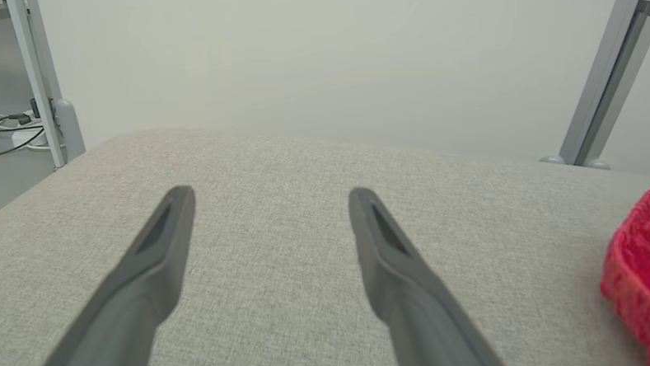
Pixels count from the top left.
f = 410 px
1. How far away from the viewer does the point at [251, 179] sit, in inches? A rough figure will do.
14 in
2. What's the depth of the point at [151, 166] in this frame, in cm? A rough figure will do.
38 cm
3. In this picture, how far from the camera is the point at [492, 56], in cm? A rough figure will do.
64 cm
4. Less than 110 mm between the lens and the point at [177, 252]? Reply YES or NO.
YES
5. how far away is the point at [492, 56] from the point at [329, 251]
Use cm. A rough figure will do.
51 cm
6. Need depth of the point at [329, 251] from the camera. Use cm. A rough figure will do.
28 cm
